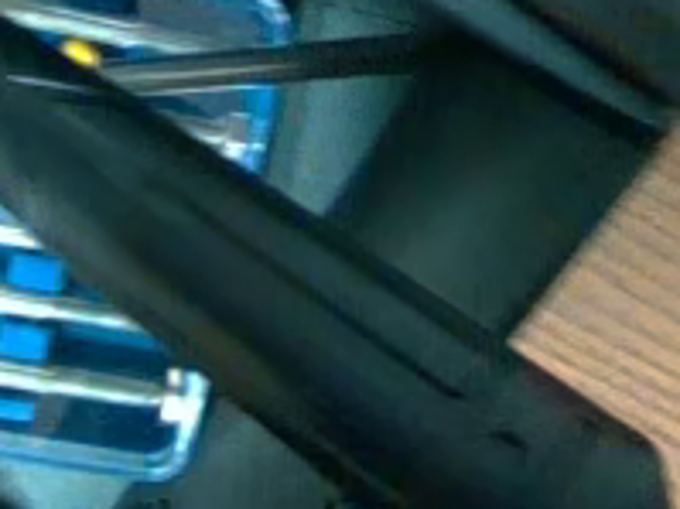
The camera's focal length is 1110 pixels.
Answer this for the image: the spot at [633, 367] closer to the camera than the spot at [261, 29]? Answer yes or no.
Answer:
no
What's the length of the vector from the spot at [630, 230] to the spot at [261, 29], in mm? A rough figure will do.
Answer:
69 mm
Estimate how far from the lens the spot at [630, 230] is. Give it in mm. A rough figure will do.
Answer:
181 mm
